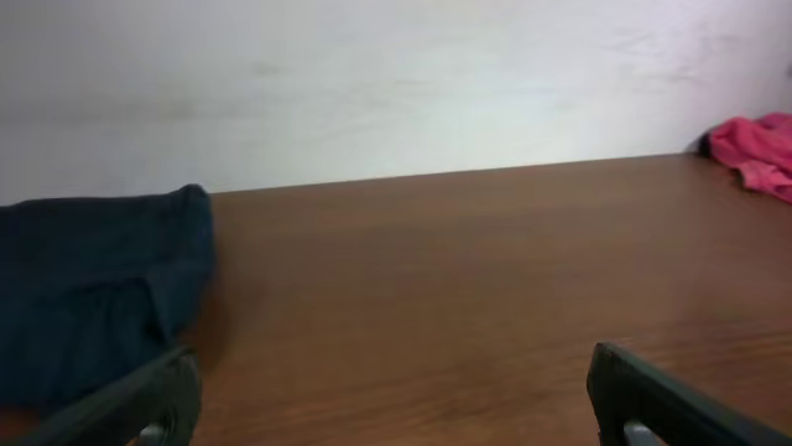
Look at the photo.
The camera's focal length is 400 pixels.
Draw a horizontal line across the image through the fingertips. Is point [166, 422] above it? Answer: No.
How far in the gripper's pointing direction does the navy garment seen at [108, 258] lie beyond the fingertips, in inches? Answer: 8.5 inches.
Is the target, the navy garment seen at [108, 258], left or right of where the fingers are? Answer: Left.
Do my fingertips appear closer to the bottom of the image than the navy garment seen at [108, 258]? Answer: Yes.
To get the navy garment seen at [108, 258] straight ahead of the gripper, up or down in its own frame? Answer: Down.
